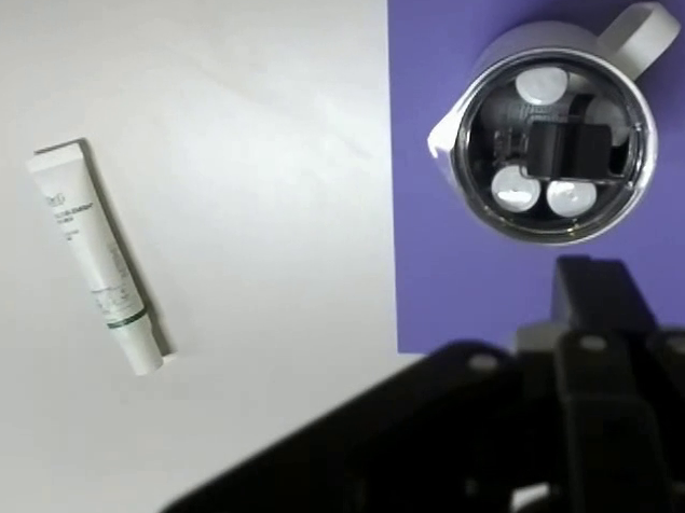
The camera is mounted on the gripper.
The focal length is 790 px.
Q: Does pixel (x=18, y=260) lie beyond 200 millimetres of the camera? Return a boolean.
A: true
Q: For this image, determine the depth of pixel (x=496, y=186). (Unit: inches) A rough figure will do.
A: 13 inches
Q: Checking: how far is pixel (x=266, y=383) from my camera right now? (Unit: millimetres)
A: 509 millimetres
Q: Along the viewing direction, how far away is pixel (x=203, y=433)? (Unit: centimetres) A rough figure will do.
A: 53 centimetres
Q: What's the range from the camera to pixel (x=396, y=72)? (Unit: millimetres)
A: 414 millimetres
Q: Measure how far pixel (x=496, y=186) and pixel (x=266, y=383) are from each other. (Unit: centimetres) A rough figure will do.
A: 23 centimetres
